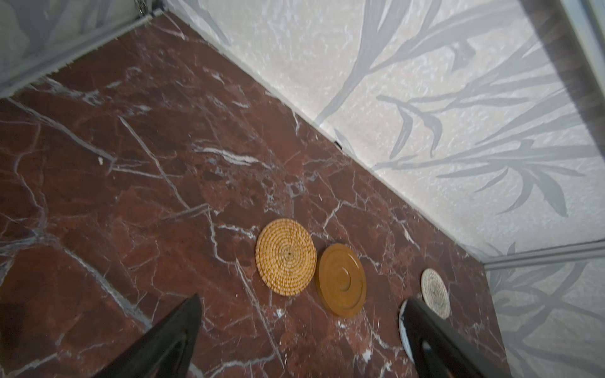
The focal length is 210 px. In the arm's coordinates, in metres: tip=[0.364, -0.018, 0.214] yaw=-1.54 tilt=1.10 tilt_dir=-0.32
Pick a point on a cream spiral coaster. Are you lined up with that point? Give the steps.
Cream spiral coaster: pixel (286, 254)
Going straight down, the gripper lands at: (197, 317)
Error right in the image ≈ 0.109 m
Error up in the image ≈ 0.079 m
Image right, in the arm's axes = (cos(yaw), sin(yaw)) = (cos(-1.54), sin(-1.54)) = (0.031, -1.000)
Image up, in the arm's axes = (-sin(yaw), cos(yaw)) = (1.000, 0.031)
Move = error right × image right + error up × image up = 0.109 × (0.031, -1.000) + 0.079 × (1.000, 0.031) = (0.082, -0.107) m
Target = tip + move = (0.364, -0.018) + (0.082, -0.107) = (0.446, -0.125) m
Length of the move = √(0.082² + (-0.107)²) = 0.135 m
Lined up (within 0.02 m)? 0.135 ≥ 0.02, so no
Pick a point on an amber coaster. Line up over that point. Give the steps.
Amber coaster: pixel (341, 282)
Going straight down, the gripper lands at: (197, 317)
Error right in the image ≈ 0.218 m
Error up in the image ≈ 0.047 m
Image right, in the arm's axes = (cos(yaw), sin(yaw)) = (cos(-1.54), sin(-1.54)) = (0.031, -1.000)
Image up, in the arm's axes = (-sin(yaw), cos(yaw)) = (1.000, 0.031)
Move = error right × image right + error up × image up = 0.218 × (0.031, -1.000) + 0.047 × (1.000, 0.031) = (0.054, -0.217) m
Target = tip + move = (0.364, -0.018) + (0.054, -0.217) = (0.418, -0.235) m
Length of the move = √(0.054² + (-0.217)²) = 0.224 m
Lined up before the move (within 0.02 m)? 0.224 ≥ 0.02, so no
